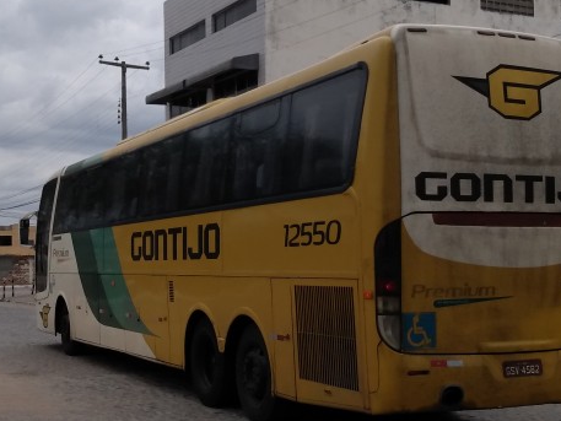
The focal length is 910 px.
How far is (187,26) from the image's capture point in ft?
143

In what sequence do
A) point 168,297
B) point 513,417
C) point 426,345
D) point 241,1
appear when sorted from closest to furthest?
point 426,345 → point 513,417 → point 168,297 → point 241,1

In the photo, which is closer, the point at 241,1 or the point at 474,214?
the point at 474,214

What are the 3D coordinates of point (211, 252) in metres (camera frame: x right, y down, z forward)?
(-0.78, 0.47, 10.33)

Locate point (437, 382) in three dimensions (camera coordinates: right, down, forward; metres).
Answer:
(1.25, 1.36, 7.18)

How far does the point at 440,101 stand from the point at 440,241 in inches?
45.8

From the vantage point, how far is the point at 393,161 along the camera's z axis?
286 inches

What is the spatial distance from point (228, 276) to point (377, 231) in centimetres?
302

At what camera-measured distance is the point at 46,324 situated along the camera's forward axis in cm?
1780

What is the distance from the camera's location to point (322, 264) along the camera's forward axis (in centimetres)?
795

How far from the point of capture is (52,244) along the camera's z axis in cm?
1719

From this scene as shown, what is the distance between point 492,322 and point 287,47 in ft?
101

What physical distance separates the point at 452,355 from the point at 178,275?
489 centimetres

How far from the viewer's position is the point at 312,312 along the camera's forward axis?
8.14 m

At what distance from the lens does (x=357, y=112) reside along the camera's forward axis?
7.61 meters

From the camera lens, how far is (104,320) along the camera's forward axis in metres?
14.4

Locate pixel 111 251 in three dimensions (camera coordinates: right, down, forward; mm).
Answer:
(-2555, 612, 13879)

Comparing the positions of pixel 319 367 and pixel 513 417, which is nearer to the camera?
pixel 319 367

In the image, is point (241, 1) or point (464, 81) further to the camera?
point (241, 1)

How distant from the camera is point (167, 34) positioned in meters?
45.8

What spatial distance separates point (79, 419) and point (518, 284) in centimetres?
504

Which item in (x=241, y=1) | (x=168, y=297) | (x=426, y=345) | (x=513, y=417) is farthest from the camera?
(x=241, y=1)

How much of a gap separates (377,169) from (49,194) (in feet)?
37.3
